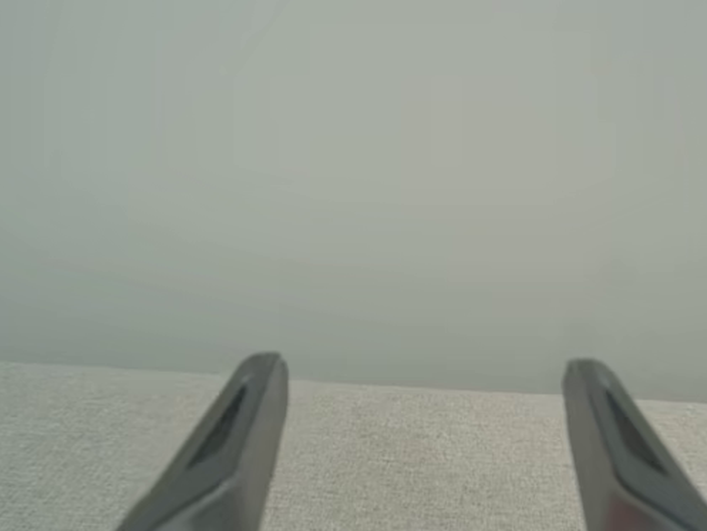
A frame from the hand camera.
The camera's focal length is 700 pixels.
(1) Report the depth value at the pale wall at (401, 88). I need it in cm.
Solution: 51.4 cm
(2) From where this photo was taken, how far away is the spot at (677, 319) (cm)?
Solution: 53.9 cm
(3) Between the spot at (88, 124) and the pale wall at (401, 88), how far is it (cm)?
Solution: 26.2 cm
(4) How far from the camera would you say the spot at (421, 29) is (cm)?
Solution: 49.3 cm
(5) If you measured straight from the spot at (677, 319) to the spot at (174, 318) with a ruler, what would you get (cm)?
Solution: 43.9 cm
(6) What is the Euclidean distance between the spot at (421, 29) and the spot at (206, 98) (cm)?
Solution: 17.5 cm
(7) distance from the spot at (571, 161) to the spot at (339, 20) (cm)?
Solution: 19.3 cm
